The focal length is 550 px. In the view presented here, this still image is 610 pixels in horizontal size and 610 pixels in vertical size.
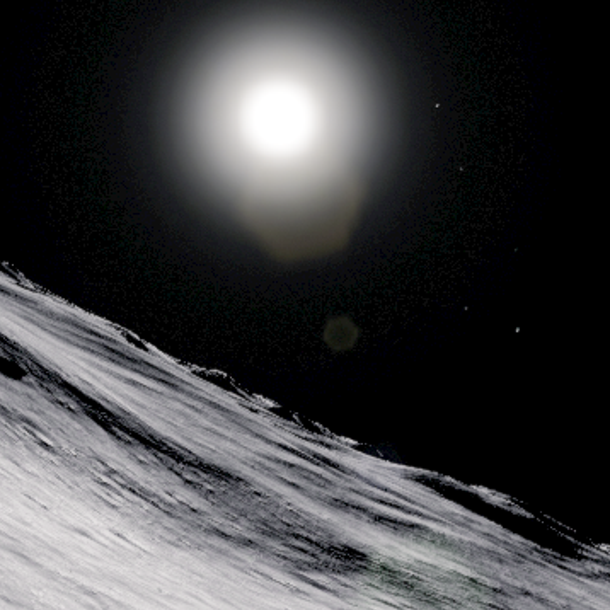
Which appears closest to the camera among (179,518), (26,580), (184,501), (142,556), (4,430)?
(26,580)

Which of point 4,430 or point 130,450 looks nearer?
point 4,430

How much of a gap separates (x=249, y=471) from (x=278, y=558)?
80.9 ft

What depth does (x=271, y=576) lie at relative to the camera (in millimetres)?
26166

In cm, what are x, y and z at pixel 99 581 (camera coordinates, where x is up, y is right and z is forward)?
(-591, -431, 1112)

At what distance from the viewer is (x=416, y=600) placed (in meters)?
34.5

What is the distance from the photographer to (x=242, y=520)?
36204 millimetres

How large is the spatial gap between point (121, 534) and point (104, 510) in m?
3.55

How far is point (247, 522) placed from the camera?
119ft

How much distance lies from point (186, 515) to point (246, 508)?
31.6ft

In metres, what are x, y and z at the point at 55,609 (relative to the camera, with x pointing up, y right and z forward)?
(-4.72, -3.81, 8.09)

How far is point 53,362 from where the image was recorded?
48694mm

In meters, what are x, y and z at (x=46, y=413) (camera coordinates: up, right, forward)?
(-6.93, -15.44, 33.91)

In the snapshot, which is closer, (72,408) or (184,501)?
(184,501)

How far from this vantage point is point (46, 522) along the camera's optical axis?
14739 millimetres

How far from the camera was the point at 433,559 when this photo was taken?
180 ft

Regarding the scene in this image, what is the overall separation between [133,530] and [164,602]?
9935 millimetres

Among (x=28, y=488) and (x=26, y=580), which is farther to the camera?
(x=28, y=488)

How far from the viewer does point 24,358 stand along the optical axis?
42448 millimetres

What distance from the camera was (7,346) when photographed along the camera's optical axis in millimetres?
42125

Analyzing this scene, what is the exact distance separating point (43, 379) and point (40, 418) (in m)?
9.65

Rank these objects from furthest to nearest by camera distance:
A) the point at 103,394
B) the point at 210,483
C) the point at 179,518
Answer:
the point at 103,394, the point at 210,483, the point at 179,518

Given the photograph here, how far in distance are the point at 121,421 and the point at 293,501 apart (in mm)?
17850
